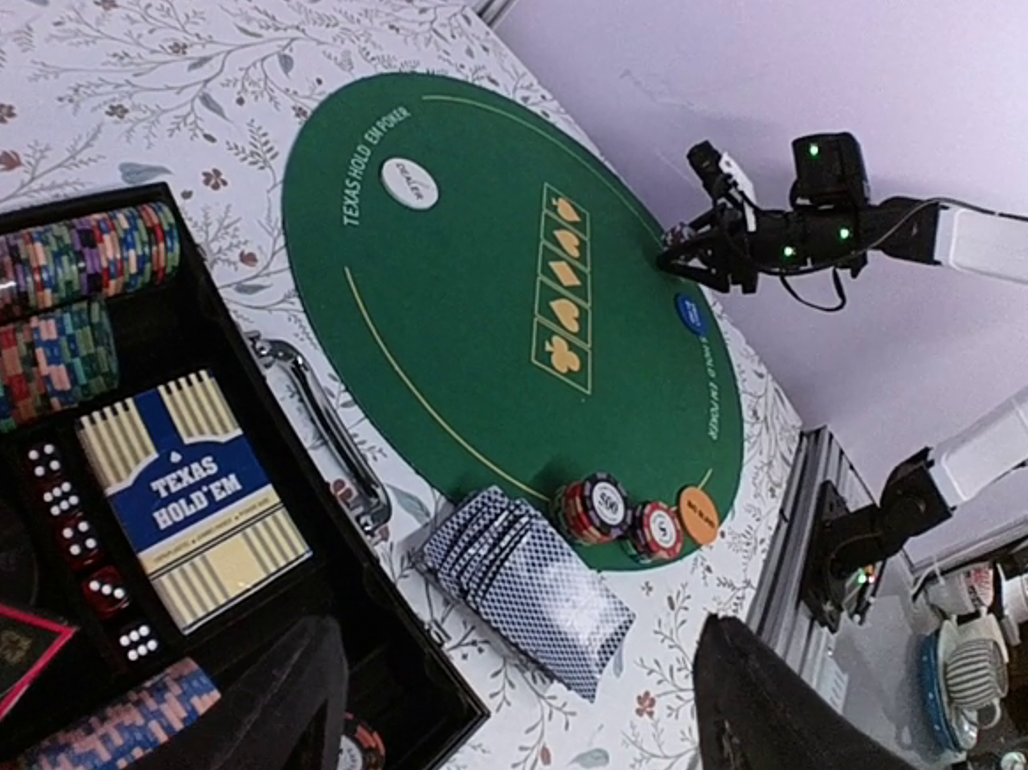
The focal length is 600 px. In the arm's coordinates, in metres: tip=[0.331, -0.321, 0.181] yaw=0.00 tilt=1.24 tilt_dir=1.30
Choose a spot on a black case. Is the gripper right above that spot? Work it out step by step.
Black case: pixel (173, 327)
Where the gripper would land: (253, 693)
Error right in the image ≈ -0.078 m
Error up in the image ≈ 0.146 m
Image right, in the arm's axes = (cos(yaw), sin(yaw)) = (cos(0.00), sin(0.00)) = (1.000, 0.000)
Image up, in the arm's axes = (-sin(yaw), cos(yaw)) = (0.000, 1.000)
Move = error right · image right + error up · image up = -0.078 · (1.000, 0.000) + 0.146 · (0.000, 1.000) = (-0.078, 0.146) m
Goal = tip + move = (0.331, -0.321) + (-0.078, 0.146) = (0.253, -0.175) m
Distance to move = √((-0.078)² + 0.146²) = 0.166 m
Lined up (within 0.02 m)? 0.166 ≥ 0.02, so no
